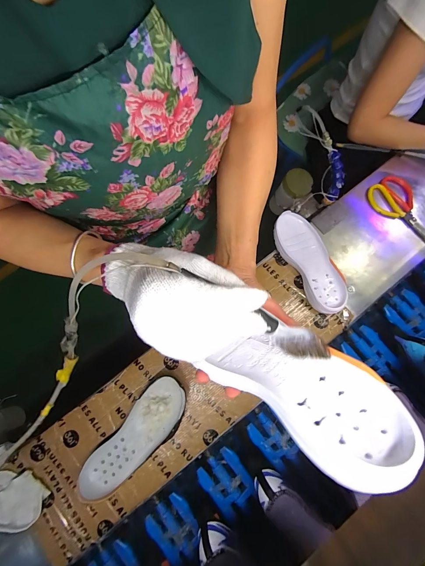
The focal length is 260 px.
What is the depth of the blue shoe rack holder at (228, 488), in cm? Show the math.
Edges: (207, 457), (246, 507)
Physical span ≈ 13.1 cm
Span in pixels = √((246 − 207)² + (507 − 457)²) = 63 px
Distance = focal length × physical span / span in pixels = 260 × 13.1 / 63 = 54.1 cm
